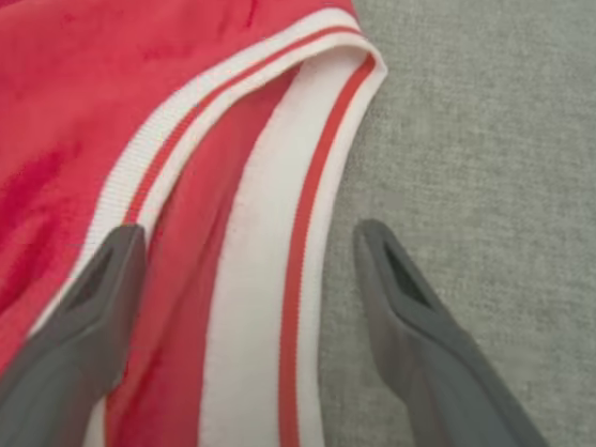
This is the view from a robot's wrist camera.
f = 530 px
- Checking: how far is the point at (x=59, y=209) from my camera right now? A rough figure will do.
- 11 cm, roughly.
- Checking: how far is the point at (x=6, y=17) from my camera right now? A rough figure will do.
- 13 cm, roughly.
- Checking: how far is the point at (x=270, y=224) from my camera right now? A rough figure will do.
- 12 cm, roughly.
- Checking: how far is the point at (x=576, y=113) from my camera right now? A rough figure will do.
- 14 cm, roughly.
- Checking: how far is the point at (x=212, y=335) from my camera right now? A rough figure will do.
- 10 cm, roughly.
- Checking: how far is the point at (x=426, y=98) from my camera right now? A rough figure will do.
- 15 cm, roughly.
